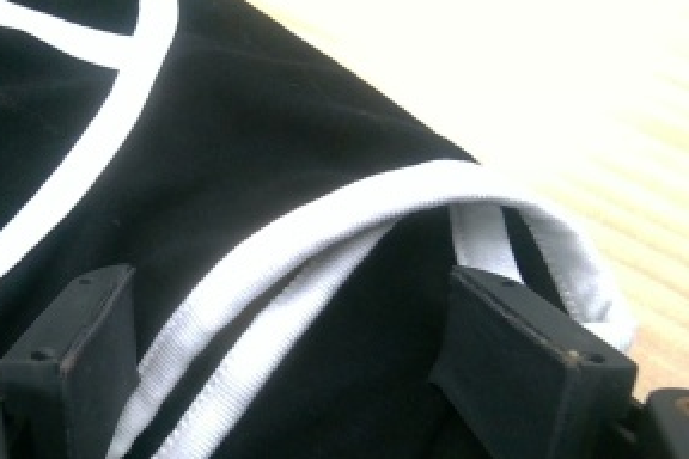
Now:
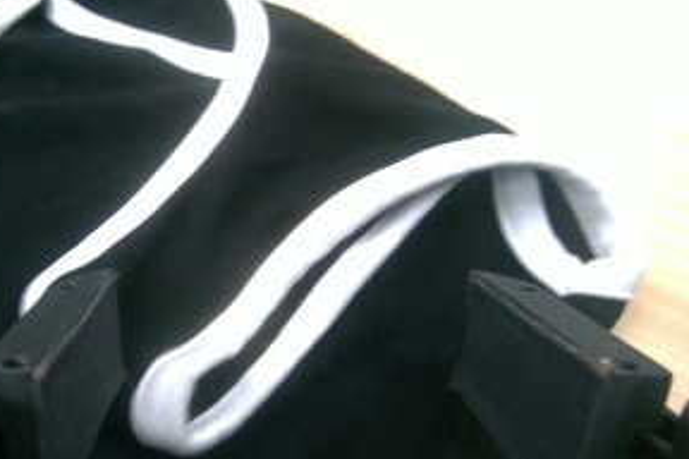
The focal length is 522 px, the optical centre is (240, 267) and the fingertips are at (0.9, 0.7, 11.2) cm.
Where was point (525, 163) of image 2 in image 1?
[489, 197]
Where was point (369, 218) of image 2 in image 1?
[308, 256]
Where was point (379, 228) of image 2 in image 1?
[317, 268]
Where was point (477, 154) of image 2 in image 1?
[435, 183]
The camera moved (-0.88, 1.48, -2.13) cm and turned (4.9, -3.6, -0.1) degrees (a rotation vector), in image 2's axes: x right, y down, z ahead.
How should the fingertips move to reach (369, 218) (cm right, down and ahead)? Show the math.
Match in image 1: (308, 256)
Lens distortion: small
Without the rotation = (308, 256) rotated by (-4.9, 3.6, 0.1) degrees = (342, 301)
Parallax in y = 301 − 218 = 83 px
Pixels from centre = 301 − 267 = 34 px
Depth = (focal length × move down − pixels from centre × move ahead) ÷ parallax = (522 × 1.48 − 34 × (-2.13)) ÷ 83 = (772.56 − (-72.42)) ÷ 83 = 844.98 ÷ 83 = 10.2 cm
Right of the camera = (x − centre x) × depth ÷ focal length = (369 − 240) × 10.2 ÷ 522 = 2.5 cm
Down from the camera = (y − centre y) × depth ÷ focal length = (218 − 267) × 10.2 ÷ 522 = -1.0 cm
From the fingertips = (right, down, depth) − fingertips = (2.5, -1.0, 10.2) − (0.9, 0.7, 11.2) = (1.6, -1.7, -1.0) cm
Between the fingers? no
